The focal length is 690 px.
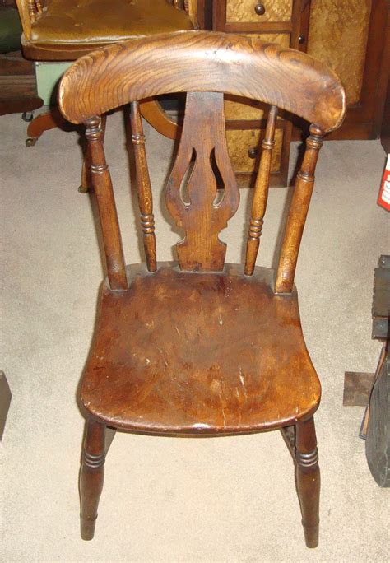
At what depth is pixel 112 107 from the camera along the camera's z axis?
117 centimetres

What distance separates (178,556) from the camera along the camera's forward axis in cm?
140

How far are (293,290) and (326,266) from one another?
79cm

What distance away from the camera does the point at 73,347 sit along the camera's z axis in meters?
1.84

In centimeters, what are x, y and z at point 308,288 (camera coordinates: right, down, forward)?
(33, 2, 201)

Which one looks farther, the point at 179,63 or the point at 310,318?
the point at 310,318

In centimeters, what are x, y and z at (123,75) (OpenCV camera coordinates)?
(-12, -34, 114)

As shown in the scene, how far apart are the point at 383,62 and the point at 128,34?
3.62 feet

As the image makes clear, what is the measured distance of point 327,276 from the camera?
80.7 inches

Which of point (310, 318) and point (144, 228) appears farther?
point (310, 318)

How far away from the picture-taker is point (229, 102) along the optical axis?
7.22ft

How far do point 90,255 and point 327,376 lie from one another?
2.70 ft

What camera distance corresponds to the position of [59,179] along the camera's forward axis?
8.05 feet

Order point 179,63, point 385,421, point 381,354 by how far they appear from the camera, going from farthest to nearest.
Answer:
1. point 381,354
2. point 385,421
3. point 179,63

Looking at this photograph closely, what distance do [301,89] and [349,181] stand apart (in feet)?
4.50

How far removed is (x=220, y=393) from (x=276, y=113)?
1.59ft

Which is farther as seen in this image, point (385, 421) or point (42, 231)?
point (42, 231)

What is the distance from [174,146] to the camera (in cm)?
259

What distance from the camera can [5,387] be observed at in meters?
1.67

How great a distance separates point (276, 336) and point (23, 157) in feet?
5.40

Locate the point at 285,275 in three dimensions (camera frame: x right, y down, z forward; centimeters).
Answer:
(17, -1, 130)

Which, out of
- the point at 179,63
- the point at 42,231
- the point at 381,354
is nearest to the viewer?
the point at 179,63

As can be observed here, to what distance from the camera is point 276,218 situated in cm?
228
